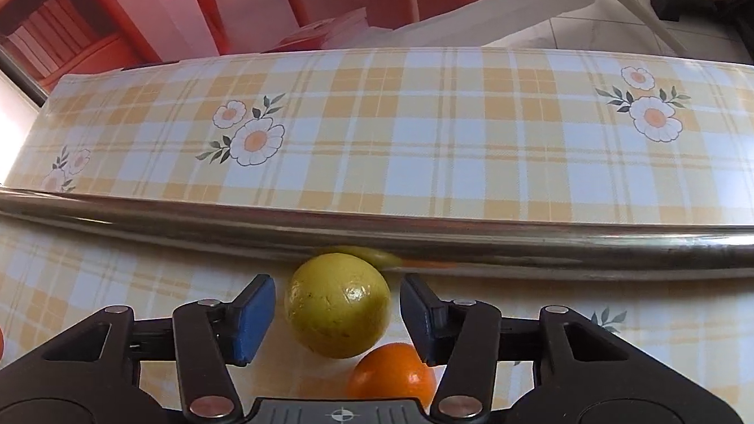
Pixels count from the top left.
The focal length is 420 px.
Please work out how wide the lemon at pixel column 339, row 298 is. 45mm
